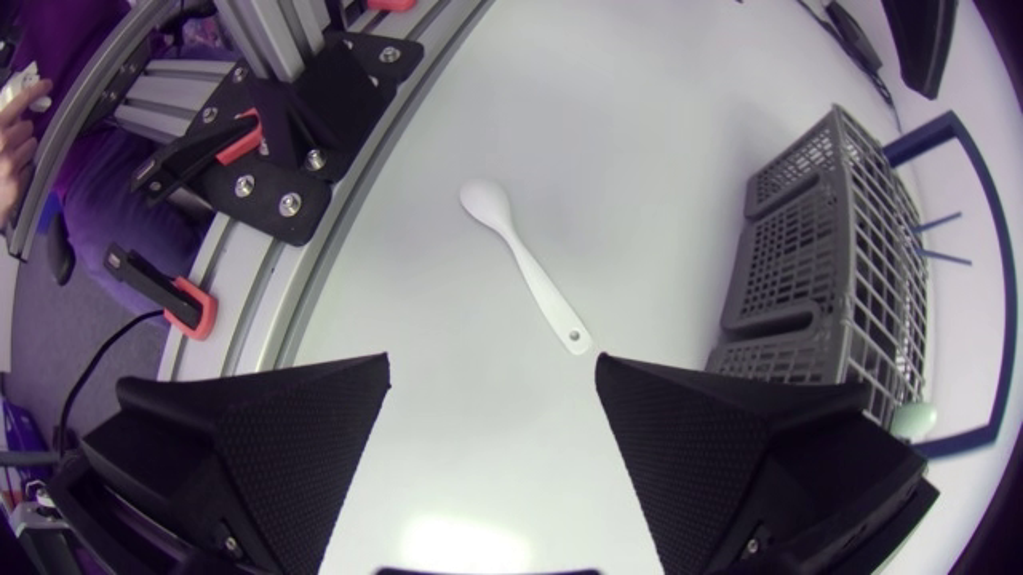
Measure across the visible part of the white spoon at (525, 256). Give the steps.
Physical size ~ 13.1 cm
Edge pixels: (471, 181), (590, 345)
Apparent size = sqrt((590 - 471)**2 + (345 - 181)**2) = 203 px
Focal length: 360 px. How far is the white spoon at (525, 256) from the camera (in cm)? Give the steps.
Depth = focal length * physical size / apparent size = 360 * 13.1 / 203 = 23.2 cm
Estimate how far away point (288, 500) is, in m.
0.052
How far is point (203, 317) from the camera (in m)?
0.154
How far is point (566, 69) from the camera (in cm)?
27.3
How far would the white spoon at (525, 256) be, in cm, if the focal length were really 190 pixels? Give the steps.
Depth = focal length * physical size / apparent size = 190 * 13.1 / 203 = 12.3 cm
